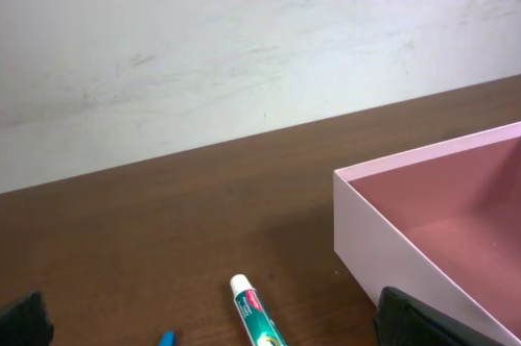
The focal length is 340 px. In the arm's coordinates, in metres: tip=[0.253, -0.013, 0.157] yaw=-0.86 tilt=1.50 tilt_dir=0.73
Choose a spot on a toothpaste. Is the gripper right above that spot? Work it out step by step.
Toothpaste: at (270, 343)
Where the gripper would land: below the picture
Error right in the picture ≈ 0.013 m
Error up in the picture ≈ 0.089 m
Picture right, in the arm's axes = (cos(yaw), sin(yaw)) = (cos(-0.86), sin(-0.86)) = (0.652, -0.758)
Picture up, in the arm's axes = (-sin(yaw), cos(yaw)) = (0.758, 0.652)
Move = error right × picture right + error up × picture up = 0.013 × (0.652, -0.758) + 0.089 × (0.758, 0.652) = (0.076, 0.048) m
Goal = tip + move = (0.253, -0.013) + (0.076, 0.048) = (0.329, 0.035) m
Distance to move = √(0.076² + 0.048²) = 0.090 m
Lined up (within 0.02 m)? 0.090 ≥ 0.02, so no
